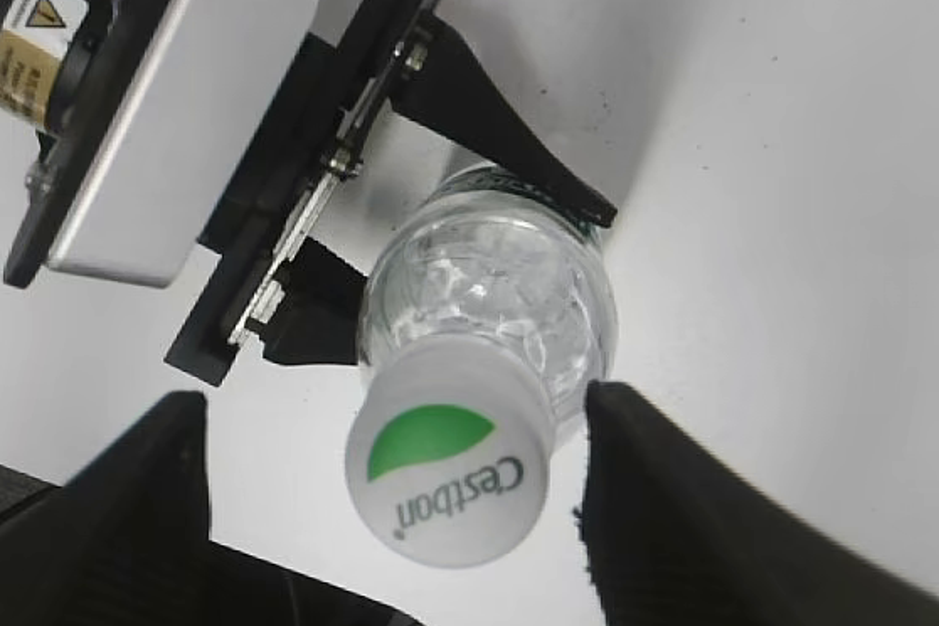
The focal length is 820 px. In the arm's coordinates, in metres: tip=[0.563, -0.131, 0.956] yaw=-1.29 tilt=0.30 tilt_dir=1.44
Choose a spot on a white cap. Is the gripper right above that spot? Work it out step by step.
White cap: pixel (451, 441)
Where the gripper would land: (396, 453)
Offset right in the image ≈ 0.008 m
Offset up in the image ≈ 0.004 m
Image right, in the arm's axes = (cos(yaw), sin(yaw)) = (cos(-1.29), sin(-1.29)) = (0.277, -0.961)
Image up, in the arm's axes = (-sin(yaw), cos(yaw)) = (0.961, 0.277)
Move = offset right · image right + offset up · image up = 0.008 · (0.277, -0.961) + 0.004 · (0.961, 0.277) = (0.006, -0.007) m
Goal = tip + move = (0.563, -0.131) + (0.006, -0.007) = (0.569, -0.138) m
Distance to move = √(0.006² + (-0.007)²) = 0.009 m
Lined up (within 0.02 m)? 0.009 < 0.02, so yes
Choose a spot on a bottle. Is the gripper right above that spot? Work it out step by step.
Bottle: pixel (488, 320)
Where the gripper would land: (396, 453)
Offset right in the image ≈ 0.007 m
Offset up in the image ≈ 0.005 m
Image right, in the arm's axes = (cos(yaw), sin(yaw)) = (cos(-1.29), sin(-1.29)) = (0.277, -0.961)
Image up, in the arm's axes = (-sin(yaw), cos(yaw)) = (0.961, 0.277)
Move = offset right · image right + offset up · image up = 0.007 · (0.277, -0.961) + 0.005 · (0.961, 0.277) = (0.007, -0.005) m
Goal = tip + move = (0.563, -0.131) + (0.007, -0.005) = (0.570, -0.136) m
Distance to move = √(0.007² + (-0.005)²) = 0.009 m
Lined up (within 0.02 m)? 0.009 < 0.02, so yes
